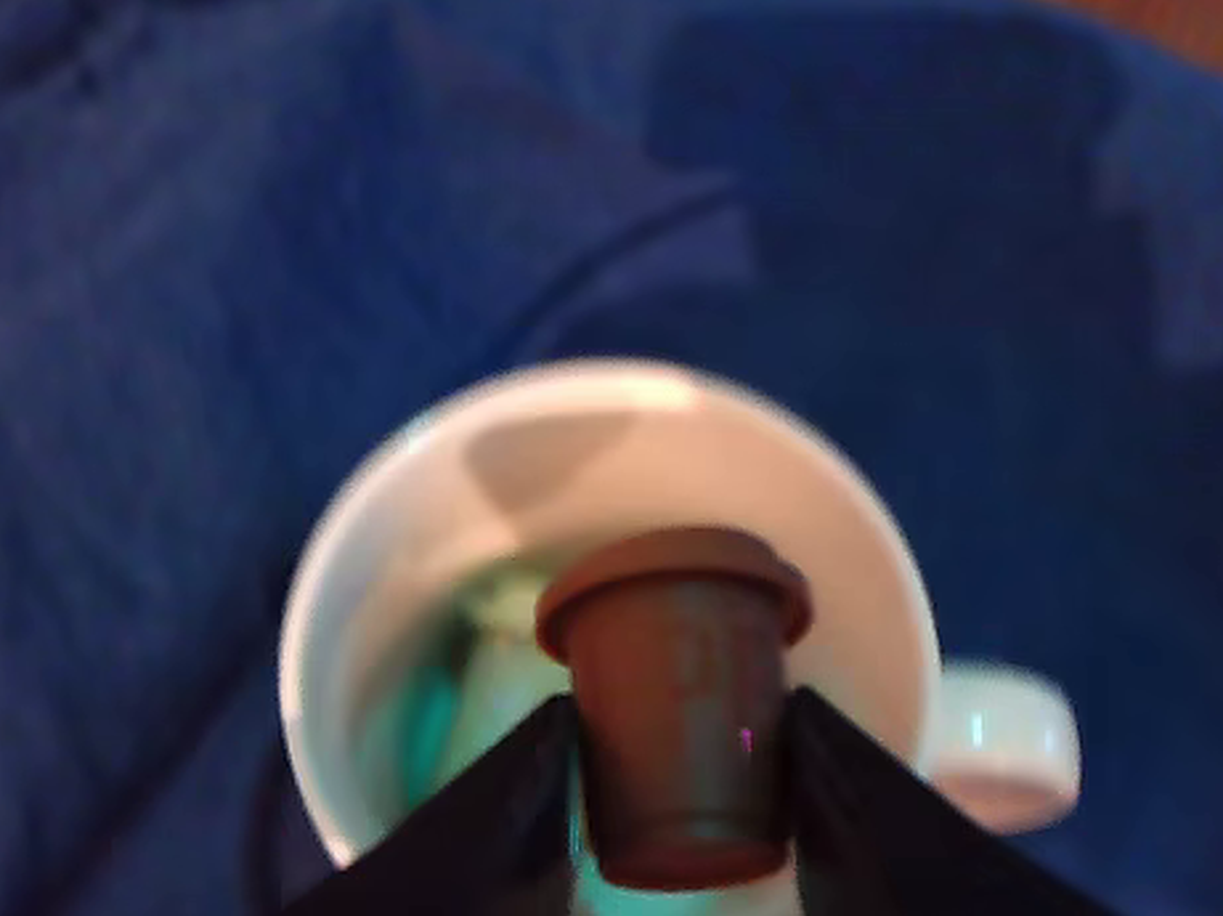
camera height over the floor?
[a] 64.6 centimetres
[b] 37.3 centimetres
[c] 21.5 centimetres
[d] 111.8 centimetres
[c] 21.5 centimetres
